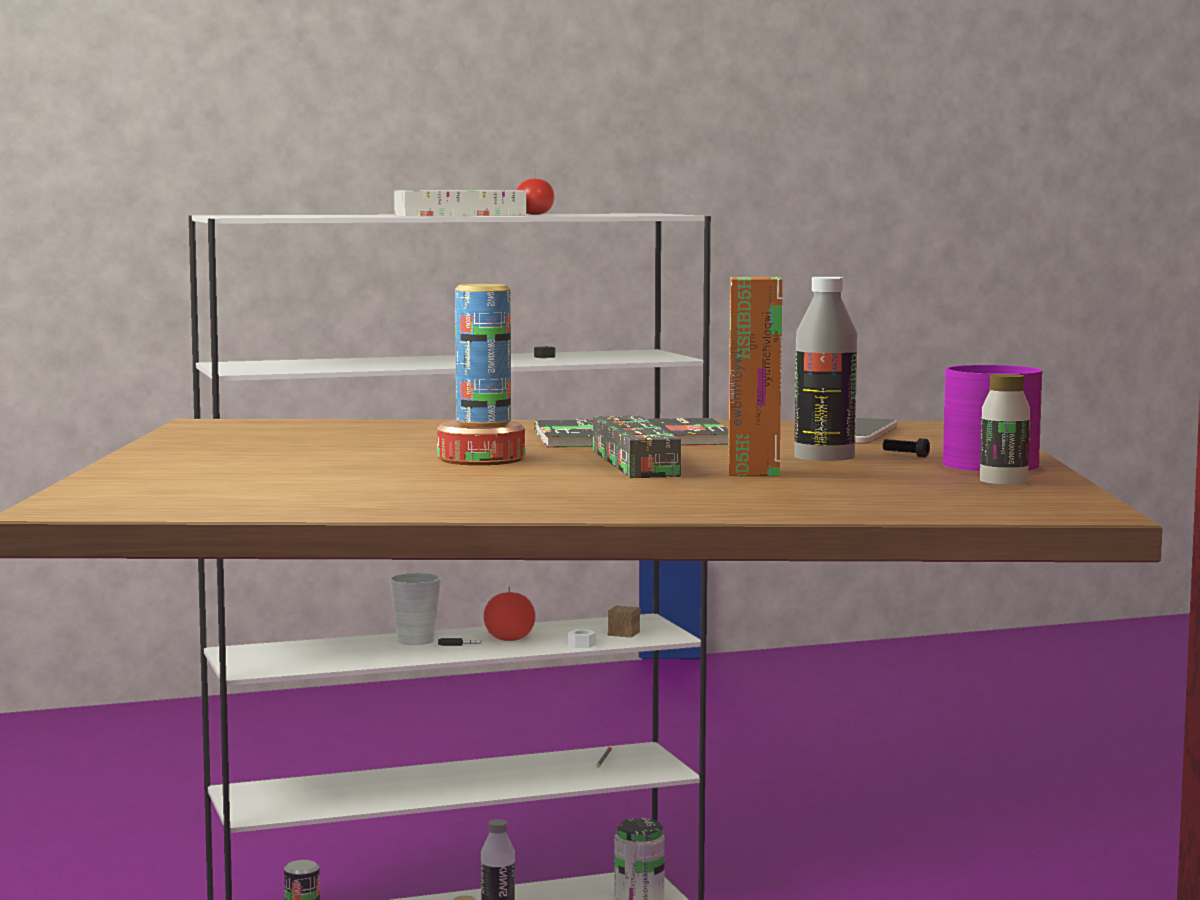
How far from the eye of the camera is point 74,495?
1.658 metres

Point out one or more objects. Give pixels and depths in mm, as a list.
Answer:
- can [483,354]: 1832 mm

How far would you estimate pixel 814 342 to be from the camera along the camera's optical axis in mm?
1858

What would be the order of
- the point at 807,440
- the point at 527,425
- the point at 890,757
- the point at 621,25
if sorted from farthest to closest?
1. the point at 621,25
2. the point at 890,757
3. the point at 527,425
4. the point at 807,440

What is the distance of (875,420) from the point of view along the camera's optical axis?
2118 millimetres

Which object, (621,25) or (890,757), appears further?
(621,25)

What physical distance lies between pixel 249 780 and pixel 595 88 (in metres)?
1.813

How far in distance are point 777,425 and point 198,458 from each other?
56.5cm

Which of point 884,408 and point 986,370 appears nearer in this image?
point 986,370

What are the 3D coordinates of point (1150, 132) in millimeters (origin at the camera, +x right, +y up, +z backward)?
(1446, 834, -5074)

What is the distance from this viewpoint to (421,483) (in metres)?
1.727

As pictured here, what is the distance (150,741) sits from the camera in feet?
13.409

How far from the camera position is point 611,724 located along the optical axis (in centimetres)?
422.1

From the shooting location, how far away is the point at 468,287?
1.829 metres

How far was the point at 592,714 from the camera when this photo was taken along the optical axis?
4.299m

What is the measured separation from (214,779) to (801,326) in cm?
231.1

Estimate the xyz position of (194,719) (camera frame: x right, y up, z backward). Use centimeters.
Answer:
(-89.3, -59.4, -425.4)

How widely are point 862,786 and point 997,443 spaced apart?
85.72 inches
